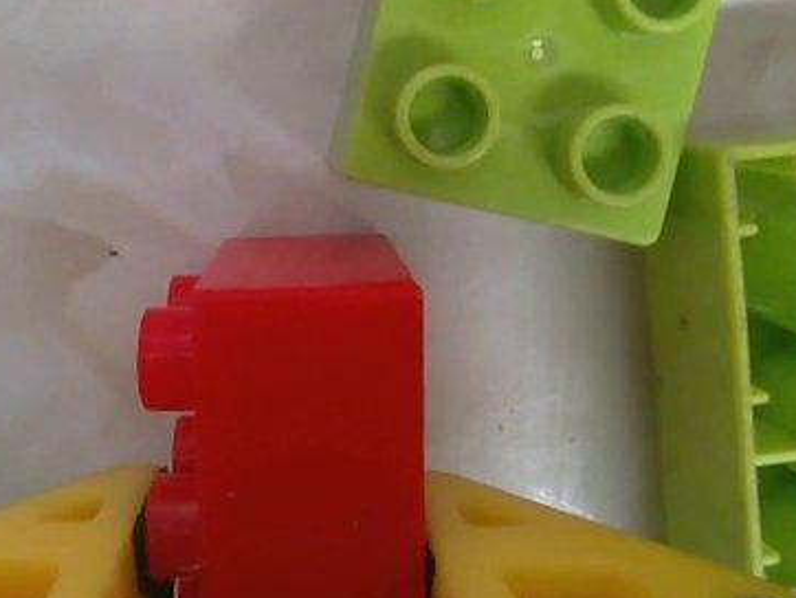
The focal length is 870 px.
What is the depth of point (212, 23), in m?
0.100
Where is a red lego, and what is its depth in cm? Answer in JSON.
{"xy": [286, 515], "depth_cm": 7.4}
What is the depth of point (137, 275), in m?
0.103
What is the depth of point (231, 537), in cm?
7.4
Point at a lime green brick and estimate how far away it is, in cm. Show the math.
Location: (537, 38)
Opposite edges: (370, 11), (698, 85)
Span in pixels = √((698 − 370)² + (85 − 11)²) = 336 px
True span ≈ 3.1 cm
Depth = focal length × true span ÷ span in pixels = 870 × 3.1 ÷ 336 = 8.0 cm
